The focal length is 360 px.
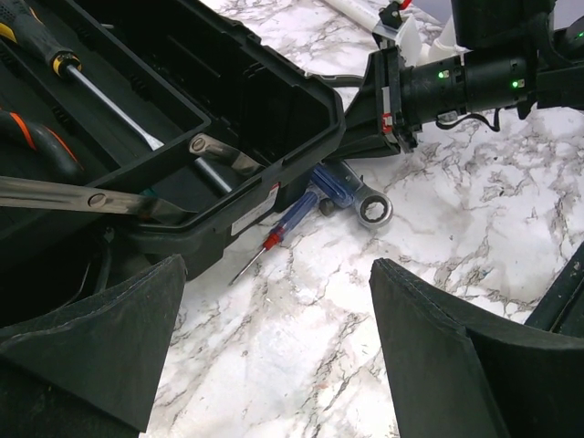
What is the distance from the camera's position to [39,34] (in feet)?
0.780

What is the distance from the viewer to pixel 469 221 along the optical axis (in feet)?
1.357

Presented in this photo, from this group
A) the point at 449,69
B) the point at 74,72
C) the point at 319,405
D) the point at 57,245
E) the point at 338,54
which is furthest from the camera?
the point at 338,54

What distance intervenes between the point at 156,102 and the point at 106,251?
0.105 metres

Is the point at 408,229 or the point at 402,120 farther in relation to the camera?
the point at 408,229

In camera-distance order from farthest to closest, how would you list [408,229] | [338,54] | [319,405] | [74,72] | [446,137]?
[338,54] → [446,137] → [408,229] → [319,405] → [74,72]

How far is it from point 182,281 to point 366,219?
24.7 centimetres

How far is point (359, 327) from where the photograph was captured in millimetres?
321

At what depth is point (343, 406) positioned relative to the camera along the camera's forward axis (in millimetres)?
282

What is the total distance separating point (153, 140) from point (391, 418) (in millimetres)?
272

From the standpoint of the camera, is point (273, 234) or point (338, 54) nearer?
point (273, 234)

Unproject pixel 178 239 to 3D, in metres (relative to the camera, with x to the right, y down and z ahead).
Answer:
(-0.072, 0.010, 0.221)

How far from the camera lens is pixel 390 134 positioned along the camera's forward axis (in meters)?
0.349

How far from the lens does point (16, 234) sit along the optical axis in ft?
0.536

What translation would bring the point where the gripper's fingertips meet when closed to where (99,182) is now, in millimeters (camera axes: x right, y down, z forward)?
(-92, -40, 30)

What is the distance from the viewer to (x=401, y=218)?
39.9 centimetres

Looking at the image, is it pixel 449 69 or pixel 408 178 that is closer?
pixel 449 69

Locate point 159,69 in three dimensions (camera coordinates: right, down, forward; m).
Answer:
(-0.175, -0.199, 0.459)

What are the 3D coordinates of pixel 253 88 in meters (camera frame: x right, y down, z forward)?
(-0.040, -0.129, 0.344)

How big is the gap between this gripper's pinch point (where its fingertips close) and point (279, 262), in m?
0.195

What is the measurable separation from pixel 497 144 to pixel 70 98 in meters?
0.514

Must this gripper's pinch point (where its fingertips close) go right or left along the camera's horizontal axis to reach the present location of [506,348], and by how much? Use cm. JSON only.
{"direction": "right", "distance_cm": 4.1}

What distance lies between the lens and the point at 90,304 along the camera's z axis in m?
0.094

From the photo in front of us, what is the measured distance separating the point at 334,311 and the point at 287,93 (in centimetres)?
20.6

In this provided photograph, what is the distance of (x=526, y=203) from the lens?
0.448 m

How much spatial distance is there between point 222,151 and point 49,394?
7.34 inches

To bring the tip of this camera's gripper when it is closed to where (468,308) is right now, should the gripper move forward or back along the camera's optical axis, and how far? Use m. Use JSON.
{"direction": "back", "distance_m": 0.059}
